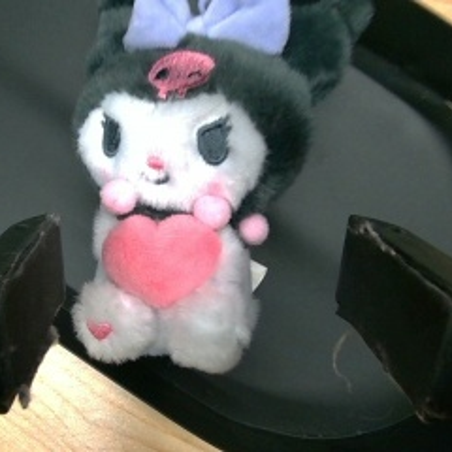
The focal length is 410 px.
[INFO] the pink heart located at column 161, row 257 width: 28 millimetres
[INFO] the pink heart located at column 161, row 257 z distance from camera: 108 millimetres
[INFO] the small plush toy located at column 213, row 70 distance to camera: 114 millimetres
